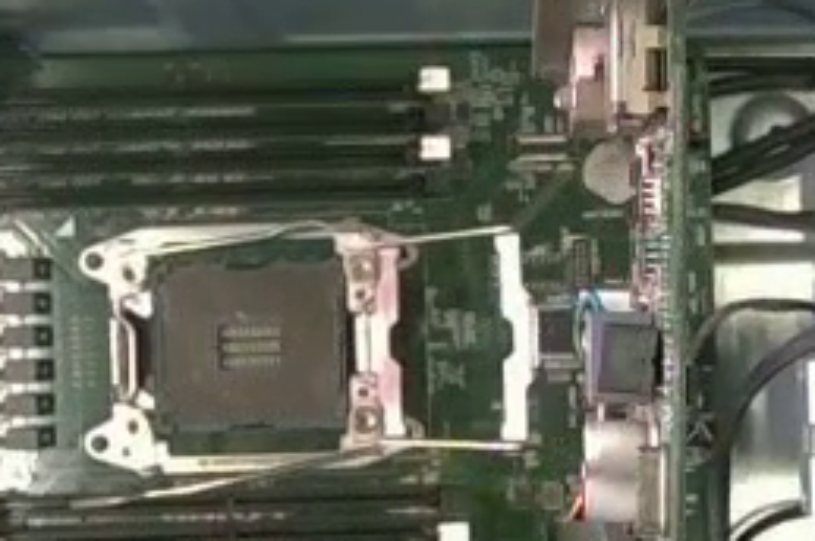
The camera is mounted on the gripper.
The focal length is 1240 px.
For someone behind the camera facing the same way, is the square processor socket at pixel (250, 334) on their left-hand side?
yes
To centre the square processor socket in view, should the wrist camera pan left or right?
left
